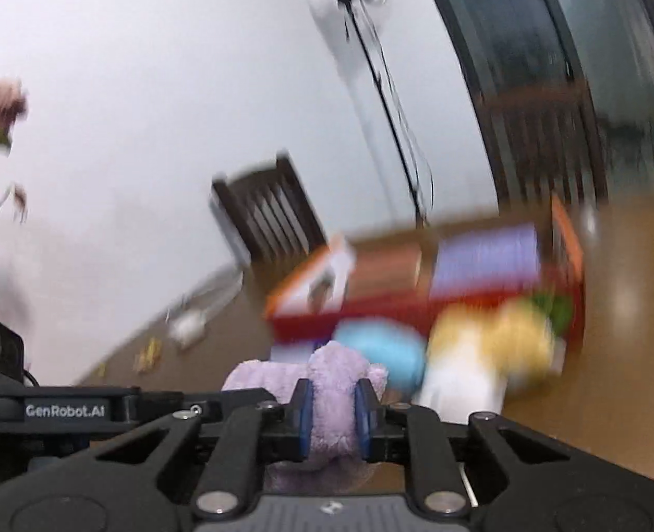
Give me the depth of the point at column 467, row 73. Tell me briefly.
The point at column 467, row 73 sits about 1.746 m away.
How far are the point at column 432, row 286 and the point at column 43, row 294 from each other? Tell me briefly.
My estimate is 0.701 m.
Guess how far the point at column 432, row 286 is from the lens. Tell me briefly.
Roughly 0.460 m from the viewpoint.
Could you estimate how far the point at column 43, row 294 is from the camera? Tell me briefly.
0.612 m.
